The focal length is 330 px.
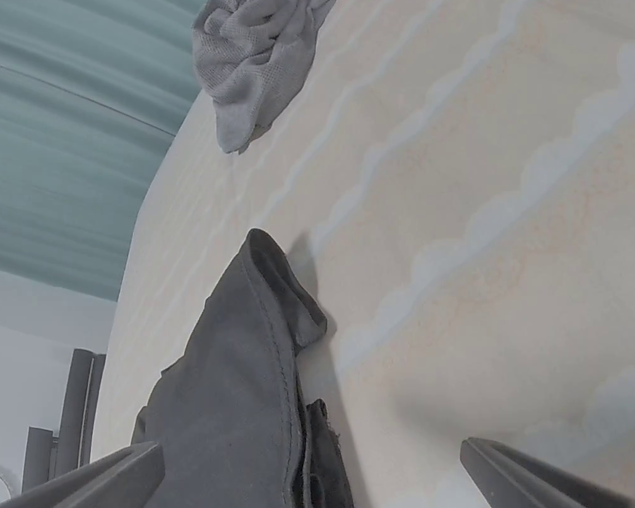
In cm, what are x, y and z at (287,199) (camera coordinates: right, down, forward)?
(-2.3, -4.2, 25.2)

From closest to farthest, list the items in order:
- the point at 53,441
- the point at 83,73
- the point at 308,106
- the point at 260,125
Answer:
the point at 308,106 < the point at 260,125 < the point at 83,73 < the point at 53,441

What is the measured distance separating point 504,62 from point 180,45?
1.581 m

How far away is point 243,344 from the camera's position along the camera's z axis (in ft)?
0.609

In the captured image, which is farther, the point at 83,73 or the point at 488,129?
the point at 83,73

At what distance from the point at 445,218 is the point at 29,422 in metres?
2.924

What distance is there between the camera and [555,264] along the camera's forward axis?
3.68 inches

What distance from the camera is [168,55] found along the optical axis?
1.290 m

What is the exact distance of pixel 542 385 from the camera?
8.4 centimetres

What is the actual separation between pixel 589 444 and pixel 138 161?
6.478 ft

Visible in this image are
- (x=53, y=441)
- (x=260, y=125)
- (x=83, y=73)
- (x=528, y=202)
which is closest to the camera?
(x=528, y=202)

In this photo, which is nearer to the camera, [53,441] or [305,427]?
[305,427]

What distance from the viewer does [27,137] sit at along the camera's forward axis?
133.9 cm

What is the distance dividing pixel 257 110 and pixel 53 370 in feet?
9.364

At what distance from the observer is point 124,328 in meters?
0.769

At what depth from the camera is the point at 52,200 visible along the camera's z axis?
164.4cm

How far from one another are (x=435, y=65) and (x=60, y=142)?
1.967 m

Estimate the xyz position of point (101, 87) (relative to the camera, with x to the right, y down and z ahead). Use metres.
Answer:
(-1.013, -0.817, 1.300)

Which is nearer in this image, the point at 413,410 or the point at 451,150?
the point at 413,410

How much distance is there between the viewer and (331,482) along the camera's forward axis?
0.122 meters

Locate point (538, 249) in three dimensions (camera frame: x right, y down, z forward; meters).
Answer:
(0.075, -0.003, 0.100)

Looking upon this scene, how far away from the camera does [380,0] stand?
24.7 centimetres

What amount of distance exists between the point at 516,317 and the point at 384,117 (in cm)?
13.9
